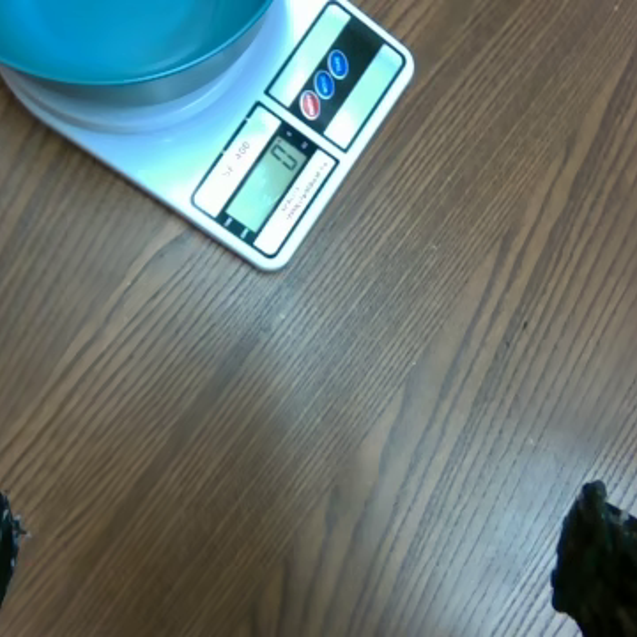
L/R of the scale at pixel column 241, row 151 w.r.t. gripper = left
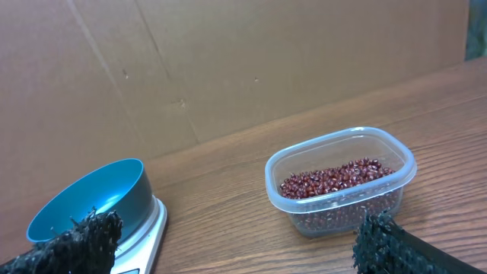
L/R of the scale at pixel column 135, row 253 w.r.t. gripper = left
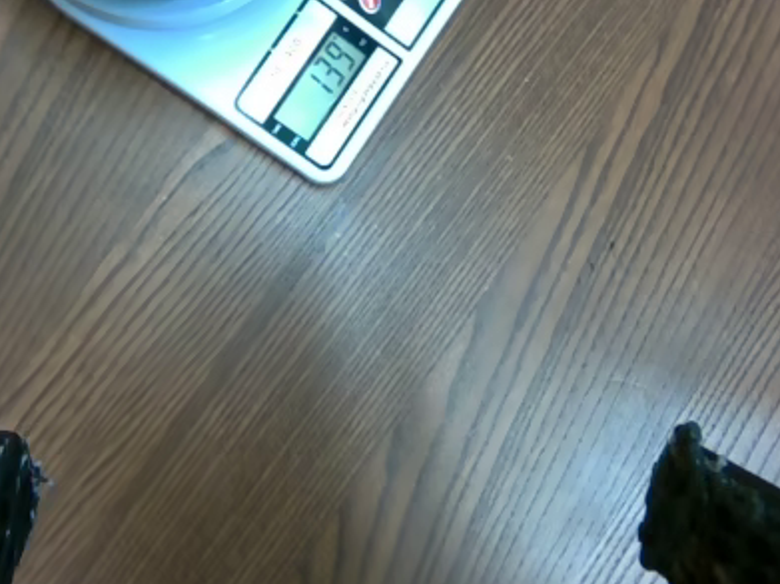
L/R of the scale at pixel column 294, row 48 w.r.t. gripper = left
